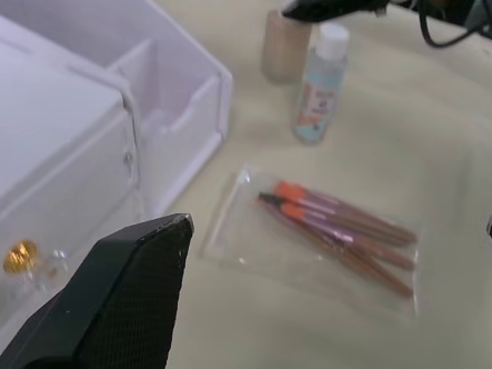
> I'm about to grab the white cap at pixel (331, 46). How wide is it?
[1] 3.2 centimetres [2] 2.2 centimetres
2
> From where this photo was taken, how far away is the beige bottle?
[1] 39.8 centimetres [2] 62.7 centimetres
1
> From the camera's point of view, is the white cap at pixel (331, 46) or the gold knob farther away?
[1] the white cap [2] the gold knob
1
